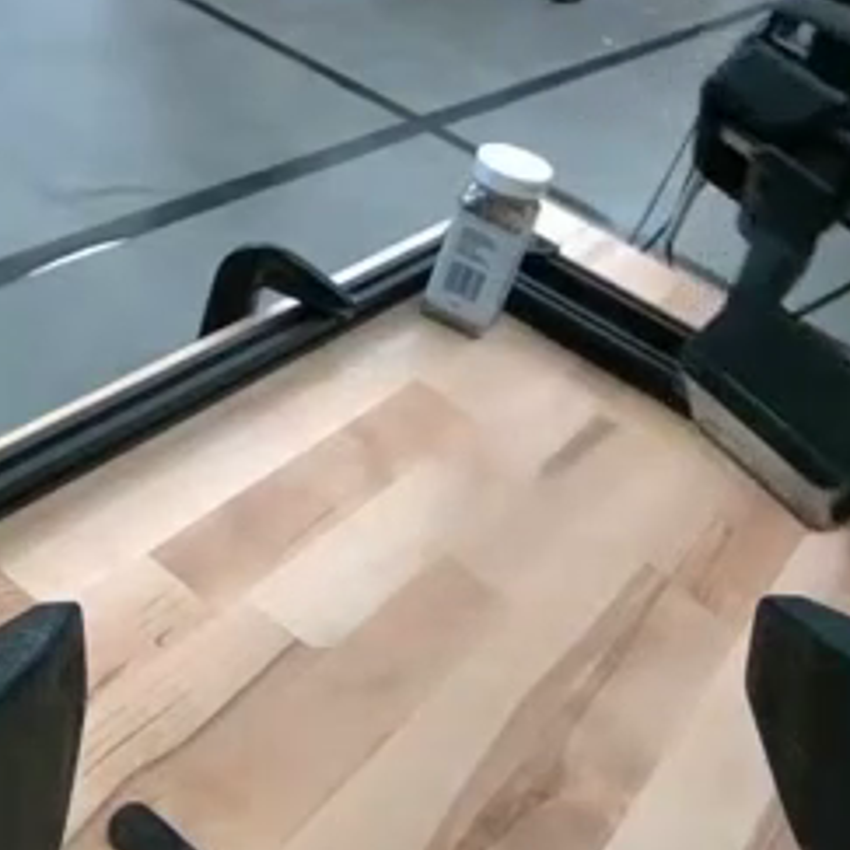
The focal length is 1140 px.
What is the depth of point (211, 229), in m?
2.494
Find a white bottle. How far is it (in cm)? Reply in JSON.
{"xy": [498, 208], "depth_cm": 65.3}
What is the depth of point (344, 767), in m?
0.428
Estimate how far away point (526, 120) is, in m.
3.461
